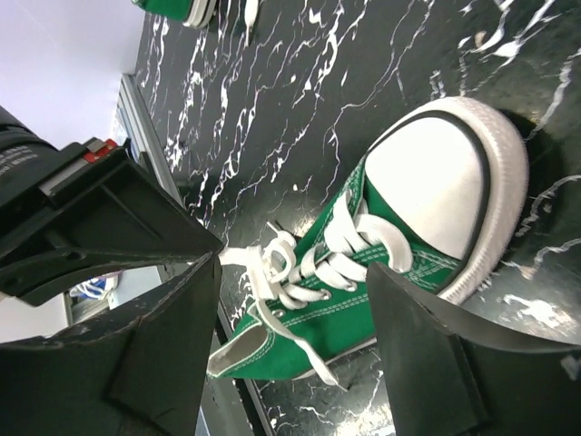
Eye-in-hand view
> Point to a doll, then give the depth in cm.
I can't tell, because I don't see any doll.
> In the direction the gripper is pointing, how far off is the toe cap in cm? Answer in a sentence.
Measured along the approach axis, the fingertips are short of the toe cap by 3.4 centimetres.
